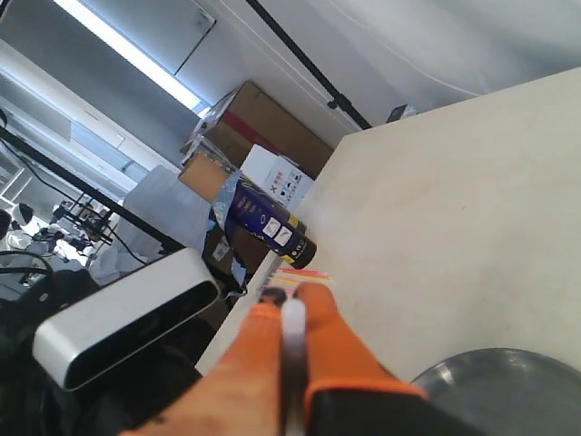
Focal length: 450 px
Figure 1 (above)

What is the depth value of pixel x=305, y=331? I'd say 9.1 cm.
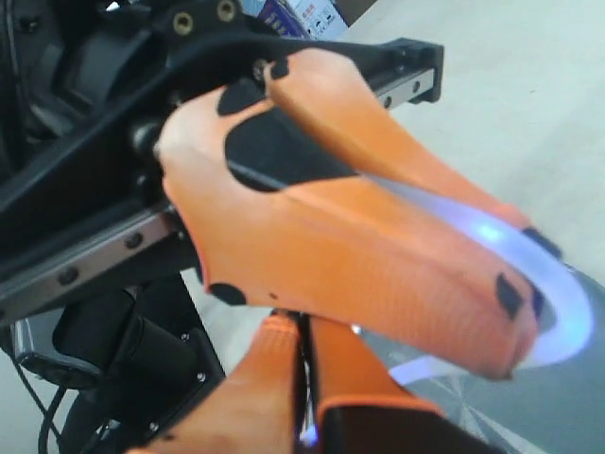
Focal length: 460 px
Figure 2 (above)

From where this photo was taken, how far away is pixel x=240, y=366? 8.4 cm or so.
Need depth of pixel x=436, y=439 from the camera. It's 6.0 cm away.
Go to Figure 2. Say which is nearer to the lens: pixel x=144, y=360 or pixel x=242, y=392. The closer one is pixel x=242, y=392.
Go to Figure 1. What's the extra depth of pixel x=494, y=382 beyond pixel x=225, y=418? That's about 32.2 cm.
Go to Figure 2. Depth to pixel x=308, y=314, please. About 10.4 cm from the camera.
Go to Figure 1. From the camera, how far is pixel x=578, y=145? Pixel x=578, y=145 sits about 49.4 cm away.
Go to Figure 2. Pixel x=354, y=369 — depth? I'd estimate 8.2 cm.
